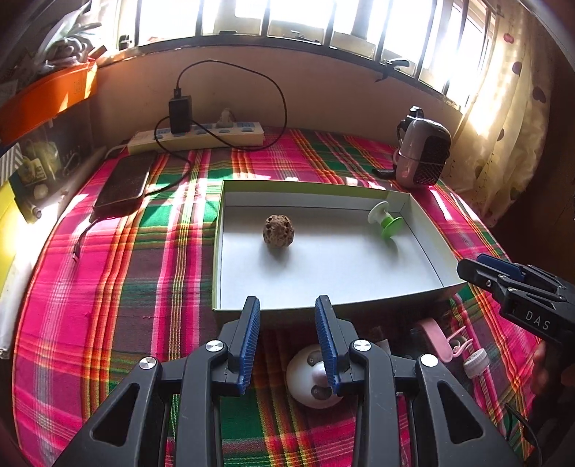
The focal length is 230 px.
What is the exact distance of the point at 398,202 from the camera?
0.912ft

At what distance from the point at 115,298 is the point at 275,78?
18.95 inches

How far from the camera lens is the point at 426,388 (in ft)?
0.16

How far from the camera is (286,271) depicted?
196 mm

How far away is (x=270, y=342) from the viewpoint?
149 millimetres

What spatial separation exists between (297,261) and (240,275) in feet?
0.18

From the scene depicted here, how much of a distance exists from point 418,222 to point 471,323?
0.14m

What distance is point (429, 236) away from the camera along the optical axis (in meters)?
0.23

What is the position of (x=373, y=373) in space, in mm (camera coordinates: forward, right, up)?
(60, 29, -46)

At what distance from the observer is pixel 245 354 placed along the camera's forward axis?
0.07 meters

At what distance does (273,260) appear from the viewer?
0.664ft

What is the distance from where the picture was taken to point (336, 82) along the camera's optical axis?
430 millimetres

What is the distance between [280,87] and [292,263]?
411 mm

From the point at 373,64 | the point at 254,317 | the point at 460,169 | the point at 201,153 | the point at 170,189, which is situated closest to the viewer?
the point at 254,317

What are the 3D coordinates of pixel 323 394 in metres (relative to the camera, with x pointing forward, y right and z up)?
(0.111, 0.022, -0.098)

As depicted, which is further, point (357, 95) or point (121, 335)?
point (357, 95)

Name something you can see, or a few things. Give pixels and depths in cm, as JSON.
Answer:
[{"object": "brown walnut", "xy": [278, 230], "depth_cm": 19.7}, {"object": "white round toy", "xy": [309, 377], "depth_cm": 11.8}, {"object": "green-and-white spool", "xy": [386, 220], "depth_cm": 23.9}, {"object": "small grey heater", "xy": [424, 149], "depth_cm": 30.0}, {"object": "pink clip", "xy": [442, 342], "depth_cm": 13.6}, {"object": "shallow white box", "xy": [426, 238], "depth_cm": 24.2}]

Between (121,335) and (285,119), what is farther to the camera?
(285,119)
